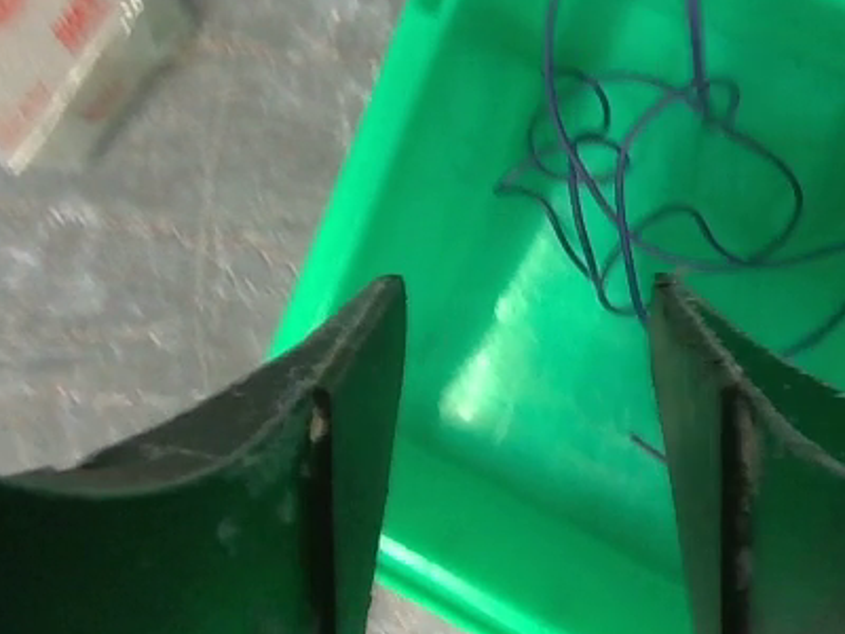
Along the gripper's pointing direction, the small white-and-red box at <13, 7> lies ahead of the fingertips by 124 mm.
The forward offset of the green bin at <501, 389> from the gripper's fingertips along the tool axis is 28 mm.
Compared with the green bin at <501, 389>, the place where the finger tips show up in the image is higher.
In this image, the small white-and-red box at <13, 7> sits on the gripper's left.
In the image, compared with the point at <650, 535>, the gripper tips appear higher.
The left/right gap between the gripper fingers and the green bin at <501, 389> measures 8 mm left.
